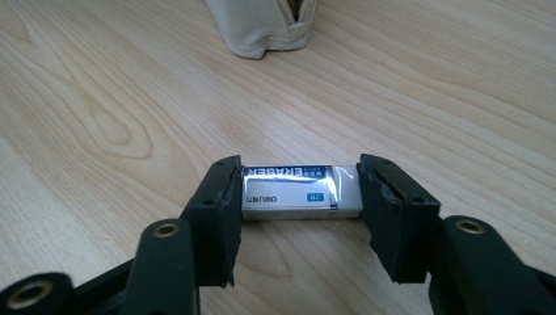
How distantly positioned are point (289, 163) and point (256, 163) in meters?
0.014

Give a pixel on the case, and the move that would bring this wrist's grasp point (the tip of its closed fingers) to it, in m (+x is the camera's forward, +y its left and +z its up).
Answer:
(262, 21), offset (0.028, 0.016, 0.074)

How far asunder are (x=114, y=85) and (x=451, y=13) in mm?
202

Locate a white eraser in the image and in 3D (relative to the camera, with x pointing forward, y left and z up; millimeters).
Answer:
(289, 190), at (89, -4, -11)

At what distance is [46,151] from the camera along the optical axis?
0.406 ft

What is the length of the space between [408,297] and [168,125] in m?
0.118

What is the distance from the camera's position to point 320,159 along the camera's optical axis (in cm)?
12.2

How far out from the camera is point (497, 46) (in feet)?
0.528

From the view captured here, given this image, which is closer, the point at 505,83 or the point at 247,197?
the point at 247,197

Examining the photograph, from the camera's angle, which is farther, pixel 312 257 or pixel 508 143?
pixel 508 143

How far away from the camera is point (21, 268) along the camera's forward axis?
0.099 metres

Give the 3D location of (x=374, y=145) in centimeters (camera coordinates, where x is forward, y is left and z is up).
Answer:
(12.6, -4.3, 0.5)

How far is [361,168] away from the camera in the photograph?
8.9 centimetres

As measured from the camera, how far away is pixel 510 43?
0.162 metres

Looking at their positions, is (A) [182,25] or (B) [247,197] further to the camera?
(A) [182,25]

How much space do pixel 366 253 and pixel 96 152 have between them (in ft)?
0.389

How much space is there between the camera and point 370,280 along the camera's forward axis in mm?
97

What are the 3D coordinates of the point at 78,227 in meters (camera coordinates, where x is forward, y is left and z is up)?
(0.106, 0.075, -0.027)

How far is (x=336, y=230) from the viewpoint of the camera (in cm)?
10.6
